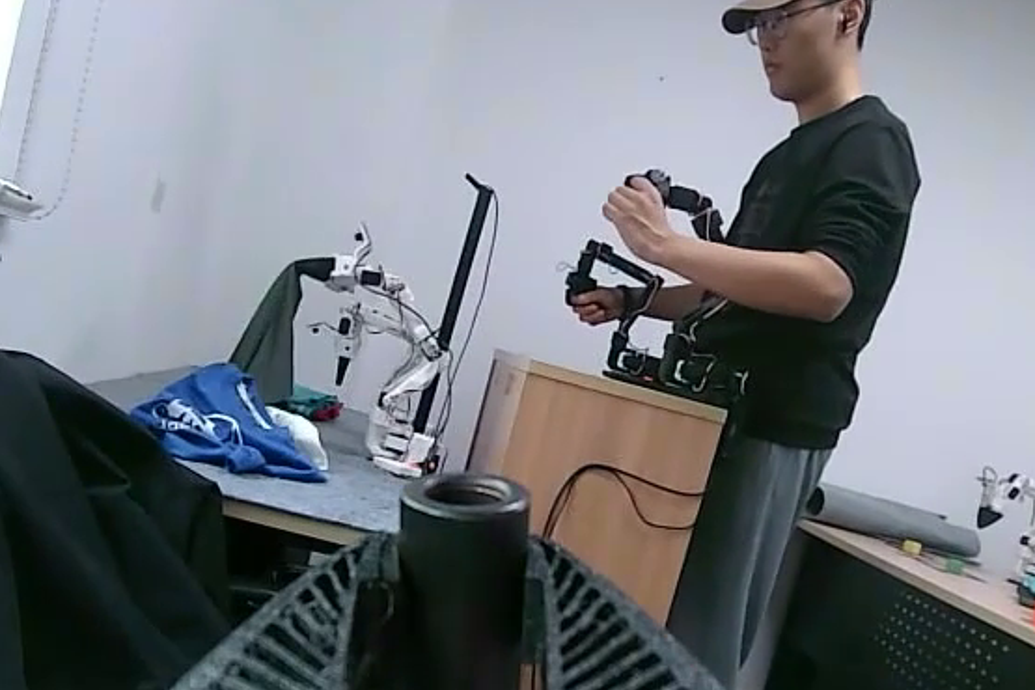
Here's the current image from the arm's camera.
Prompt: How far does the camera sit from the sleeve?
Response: 4 ft

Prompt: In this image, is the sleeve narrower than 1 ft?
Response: Yes

